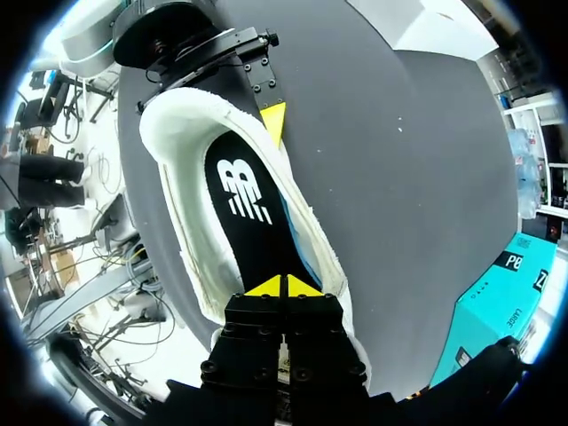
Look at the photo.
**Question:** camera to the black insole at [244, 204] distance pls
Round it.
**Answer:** ~0.14 m.

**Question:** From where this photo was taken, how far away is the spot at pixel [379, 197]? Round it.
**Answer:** ~0.18 m.

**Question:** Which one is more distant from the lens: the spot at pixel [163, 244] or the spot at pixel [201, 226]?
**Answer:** The spot at pixel [163, 244].

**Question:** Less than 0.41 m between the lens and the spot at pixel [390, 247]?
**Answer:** Yes.

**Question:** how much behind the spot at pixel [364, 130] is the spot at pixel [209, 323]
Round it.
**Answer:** ~0.03 m.

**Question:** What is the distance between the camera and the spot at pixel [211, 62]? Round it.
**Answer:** ~0.11 m.

